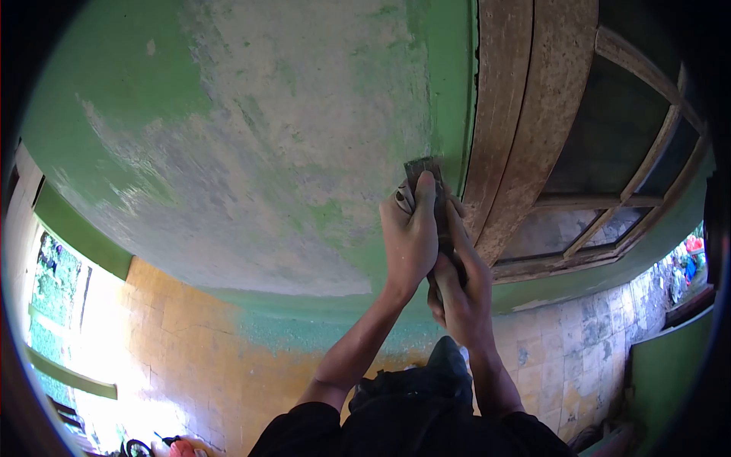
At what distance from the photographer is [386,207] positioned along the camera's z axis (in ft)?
0.779

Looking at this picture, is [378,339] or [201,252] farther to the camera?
[201,252]

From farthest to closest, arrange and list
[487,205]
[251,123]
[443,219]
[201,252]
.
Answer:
[201,252]
[487,205]
[443,219]
[251,123]

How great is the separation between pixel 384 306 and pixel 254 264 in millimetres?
450

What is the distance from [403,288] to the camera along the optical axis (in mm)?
238

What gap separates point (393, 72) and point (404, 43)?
0.029 meters

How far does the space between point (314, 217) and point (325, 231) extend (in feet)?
0.145

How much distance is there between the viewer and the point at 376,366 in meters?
1.280

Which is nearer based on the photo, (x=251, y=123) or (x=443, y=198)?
(x=251, y=123)

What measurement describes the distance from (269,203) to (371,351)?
261 millimetres

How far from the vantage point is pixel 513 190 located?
27.8 centimetres

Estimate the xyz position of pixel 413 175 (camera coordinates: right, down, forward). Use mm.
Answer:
(52, -59, 244)

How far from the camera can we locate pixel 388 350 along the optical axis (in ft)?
4.392

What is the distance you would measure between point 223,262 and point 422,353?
4.102ft

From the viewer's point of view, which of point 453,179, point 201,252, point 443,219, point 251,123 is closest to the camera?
point 251,123

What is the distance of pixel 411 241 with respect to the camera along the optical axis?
22.1 centimetres

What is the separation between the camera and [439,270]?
0.763ft

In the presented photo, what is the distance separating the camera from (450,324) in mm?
218

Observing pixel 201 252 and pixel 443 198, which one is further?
pixel 201 252

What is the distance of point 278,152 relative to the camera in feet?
0.786

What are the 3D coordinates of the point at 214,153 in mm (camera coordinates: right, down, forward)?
(-186, -95, 233)

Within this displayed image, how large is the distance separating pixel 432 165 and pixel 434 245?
0.280 feet

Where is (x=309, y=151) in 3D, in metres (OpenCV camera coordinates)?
(-0.062, -0.085, 0.240)
